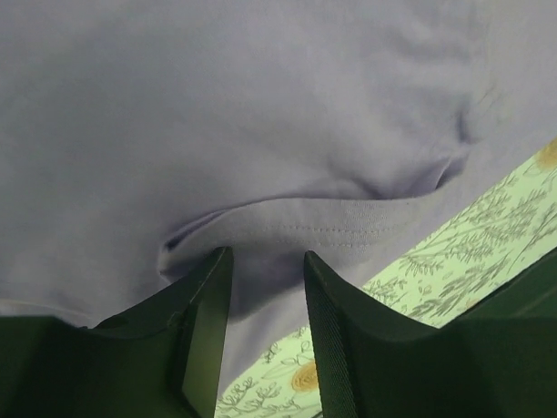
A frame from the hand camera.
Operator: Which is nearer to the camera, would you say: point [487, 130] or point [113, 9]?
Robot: Point [113, 9]
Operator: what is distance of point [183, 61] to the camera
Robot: 11.0 centimeters
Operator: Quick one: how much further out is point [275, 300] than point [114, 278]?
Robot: 3.2 centimeters
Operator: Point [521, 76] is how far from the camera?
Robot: 16.2 centimeters
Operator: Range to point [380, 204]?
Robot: 16.1 centimeters
